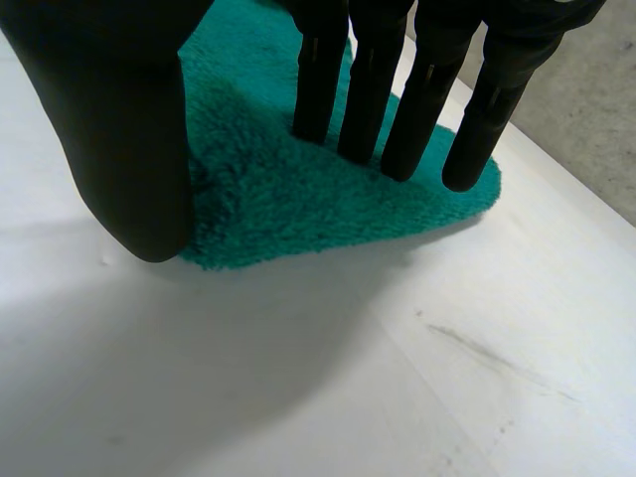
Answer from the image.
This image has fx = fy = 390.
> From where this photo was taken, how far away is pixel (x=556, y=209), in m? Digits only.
0.369
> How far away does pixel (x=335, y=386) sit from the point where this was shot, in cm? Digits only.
11.9
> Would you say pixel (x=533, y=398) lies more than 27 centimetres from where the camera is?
Nope.
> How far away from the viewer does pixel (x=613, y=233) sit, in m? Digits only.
0.427
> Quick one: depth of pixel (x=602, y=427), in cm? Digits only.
16.7
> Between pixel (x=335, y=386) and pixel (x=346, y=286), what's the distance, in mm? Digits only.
42
